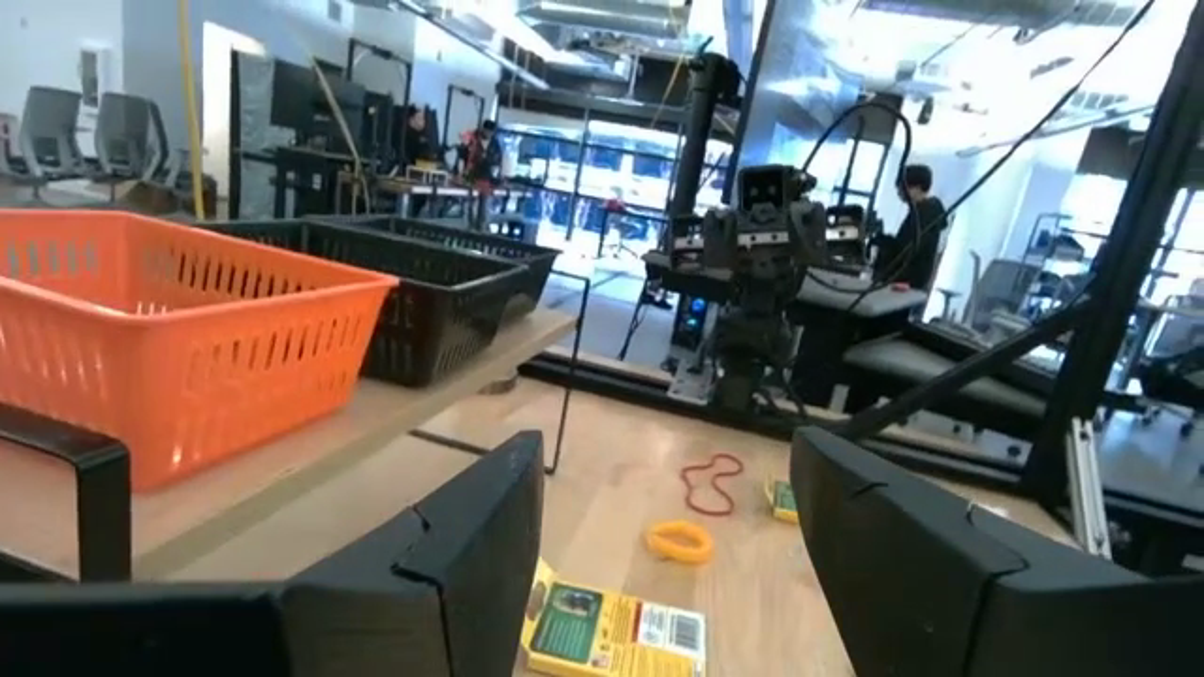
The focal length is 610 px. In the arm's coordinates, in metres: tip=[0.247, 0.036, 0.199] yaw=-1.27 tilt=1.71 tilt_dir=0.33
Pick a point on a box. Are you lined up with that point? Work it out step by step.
Box: at (595, 630)
Going straight down, the gripper lands: below the picture
Gap right in the picture: about 0.015 m
Gap up in the picture: about 0.205 m
Picture right, in the arm's axes = (cos(yaw), sin(yaw)) = (cos(-1.27), sin(-1.27)) = (0.296, -0.955)
Picture up, in the arm's axes = (-sin(yaw), cos(yaw)) = (0.955, 0.296)
Move = gap right * picture right + gap up * picture up = 0.015 * (0.296, -0.955) + 0.205 * (0.955, 0.296) = (0.200, 0.046) m
Target = tip + move = (0.247, 0.036) + (0.200, 0.046) = (0.447, 0.082) m
Distance to move = sqrt(0.200^2 + 0.046^2) = 0.205 m
Lined up (within 0.02 m)? 0.205 >= 0.02, so no
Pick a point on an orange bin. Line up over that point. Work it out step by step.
Orange bin: at (185, 331)
Going straight down, the gripper lands: below the picture
Gap right in the picture: about -0.121 m
Gap up in the picture: about 0.051 m
Picture right, in the arm's axes = (cos(yaw), sin(yaw)) = (cos(-1.27), sin(-1.27)) = (0.296, -0.955)
Picture up, in the arm's axes = (-sin(yaw), cos(yaw)) = (0.955, 0.296)
Move = gap right * picture right + gap up * picture up = -0.121 * (0.296, -0.955) + 0.051 * (0.955, 0.296) = (0.013, 0.131) m
Target = tip + move = (0.247, 0.036) + (0.013, 0.131) = (0.260, 0.167) m
Distance to move = sqrt(0.013^2 + 0.131^2) = 0.132 m
Lined up already (within 0.02 m)? 0.132 >= 0.02, so no
